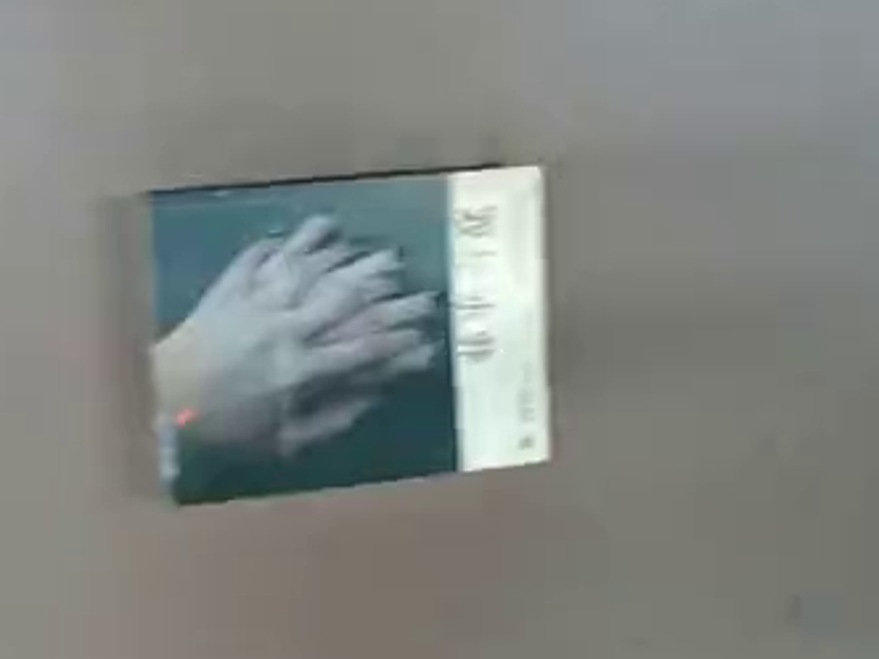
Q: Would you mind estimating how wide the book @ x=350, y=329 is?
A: The breadth of the book @ x=350, y=329 is about 21.0 centimetres.
